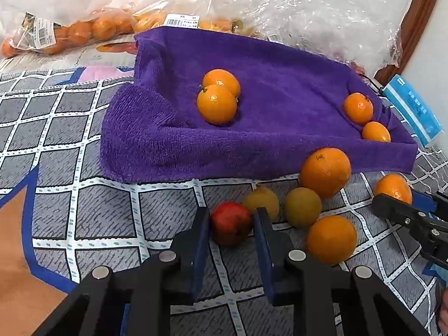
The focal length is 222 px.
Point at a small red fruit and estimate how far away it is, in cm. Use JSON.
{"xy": [230, 223], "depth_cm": 11.4}
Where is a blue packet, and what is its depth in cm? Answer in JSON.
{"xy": [413, 108], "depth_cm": 32.6}
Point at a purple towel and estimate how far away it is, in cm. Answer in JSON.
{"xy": [270, 108], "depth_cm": 22.7}
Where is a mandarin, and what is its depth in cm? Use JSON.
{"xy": [393, 189], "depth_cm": 15.3}
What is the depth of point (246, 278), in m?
0.111
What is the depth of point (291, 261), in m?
0.072
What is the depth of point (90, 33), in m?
0.243
